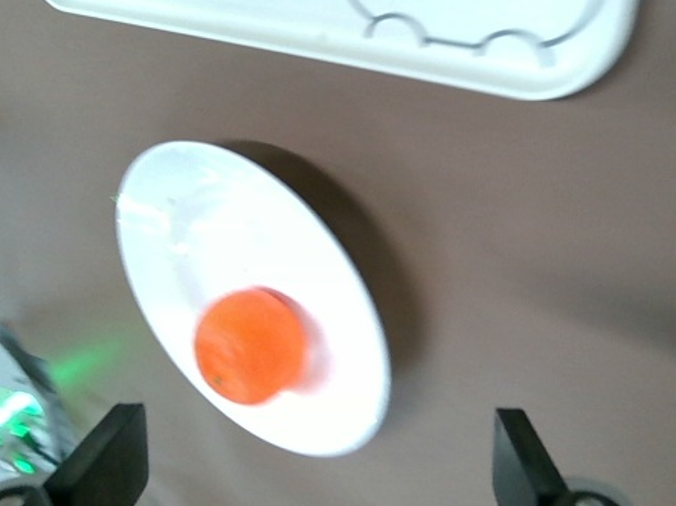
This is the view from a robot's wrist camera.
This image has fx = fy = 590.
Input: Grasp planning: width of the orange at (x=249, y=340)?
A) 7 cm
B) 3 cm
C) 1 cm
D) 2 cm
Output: A) 7 cm
